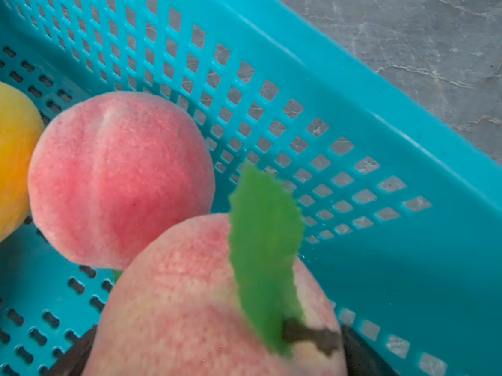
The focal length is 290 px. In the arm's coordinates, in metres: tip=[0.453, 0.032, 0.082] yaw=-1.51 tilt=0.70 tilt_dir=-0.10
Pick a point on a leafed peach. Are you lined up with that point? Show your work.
Leafed peach: at (196, 314)
Where the gripper would land if lowered vertically: (221, 311)
Offset right in the picture: about -0.010 m
Offset up in the picture: about 0.010 m
Picture right, in the arm's axes = (cos(yaw), sin(yaw)) = (cos(-1.51), sin(-1.51)) = (0.061, -0.998)
Picture up, in the arm's axes = (-sin(yaw), cos(yaw)) = (0.998, 0.061)
Move = offset right * picture right + offset up * picture up = -0.010 * (0.061, -0.998) + 0.010 * (0.998, 0.061) = (0.009, 0.011) m
Target = tip + move = (0.453, 0.032) + (0.009, 0.011) = (0.462, 0.043) m
Distance to move = sqrt(0.009^2 + 0.011^2) = 0.014 m
Lined up (within 0.02 m)? 0.014 < 0.02, so yes
